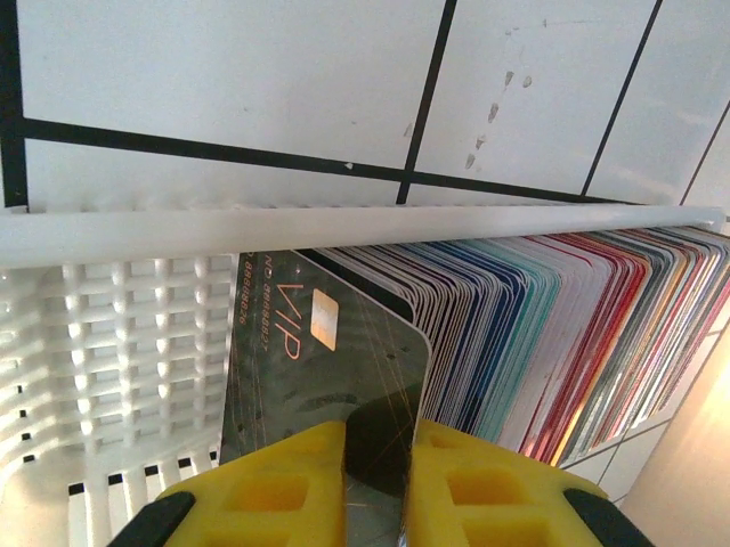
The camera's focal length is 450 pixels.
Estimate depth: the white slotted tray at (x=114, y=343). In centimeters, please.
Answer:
About 11.2 cm.
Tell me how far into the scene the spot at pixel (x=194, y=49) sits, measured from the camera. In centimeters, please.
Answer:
The spot at pixel (x=194, y=49) sits about 9.7 cm away.
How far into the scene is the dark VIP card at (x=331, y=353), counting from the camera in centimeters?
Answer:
Around 8.9 cm.
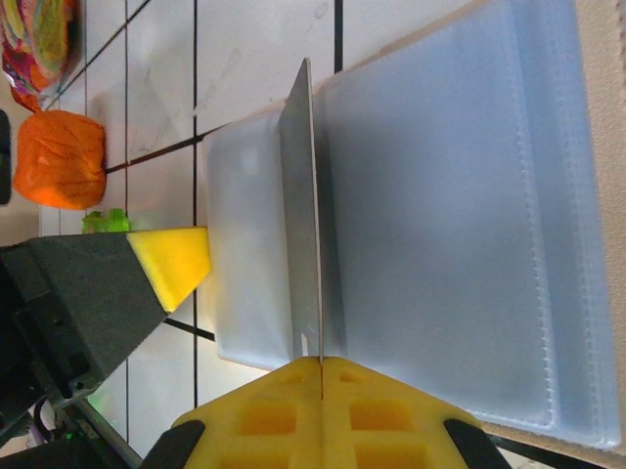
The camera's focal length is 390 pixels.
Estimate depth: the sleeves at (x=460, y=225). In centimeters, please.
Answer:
About 9.3 cm.
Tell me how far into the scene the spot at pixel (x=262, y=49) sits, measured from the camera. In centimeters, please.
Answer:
The spot at pixel (x=262, y=49) sits about 16.0 cm away.
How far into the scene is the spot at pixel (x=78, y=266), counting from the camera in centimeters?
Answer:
Around 14.1 cm.
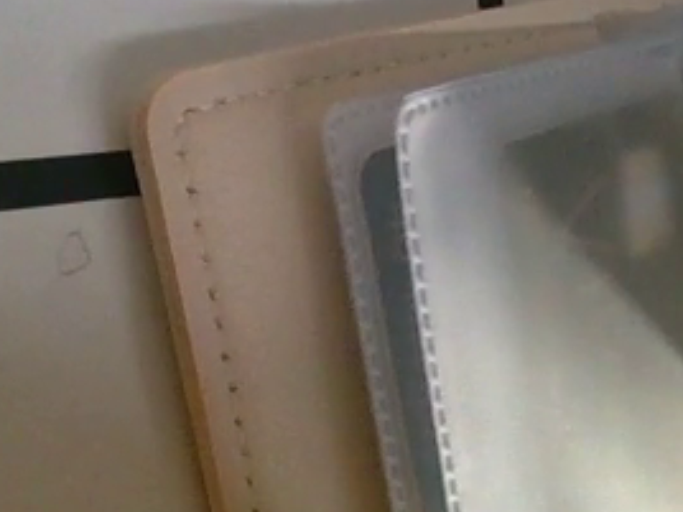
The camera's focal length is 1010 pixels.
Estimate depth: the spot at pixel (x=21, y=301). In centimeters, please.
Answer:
About 8.1 cm.
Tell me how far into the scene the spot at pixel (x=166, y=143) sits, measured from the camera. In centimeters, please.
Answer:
The spot at pixel (x=166, y=143) sits about 8.7 cm away.
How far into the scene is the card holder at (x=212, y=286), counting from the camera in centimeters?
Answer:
Around 9.0 cm.
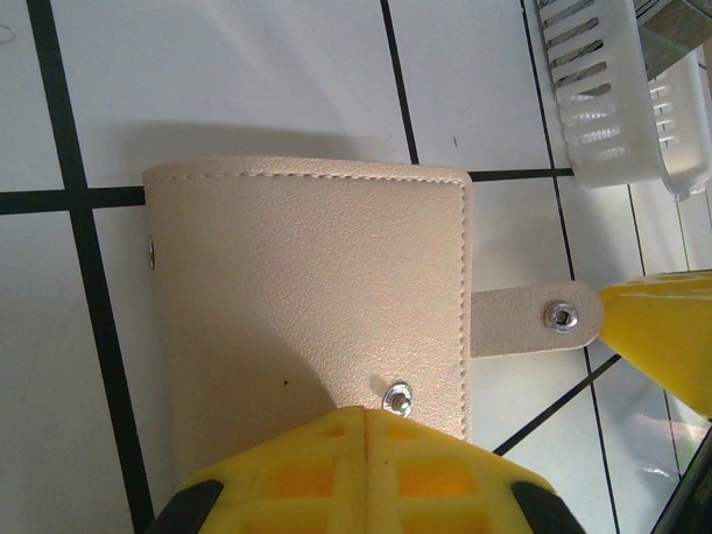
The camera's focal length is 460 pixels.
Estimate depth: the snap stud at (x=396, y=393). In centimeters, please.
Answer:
About 10.0 cm.
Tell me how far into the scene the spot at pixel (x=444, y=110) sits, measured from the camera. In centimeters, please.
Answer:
The spot at pixel (x=444, y=110) sits about 16.5 cm away.
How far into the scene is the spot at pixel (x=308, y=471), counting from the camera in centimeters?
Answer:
Around 7.1 cm.
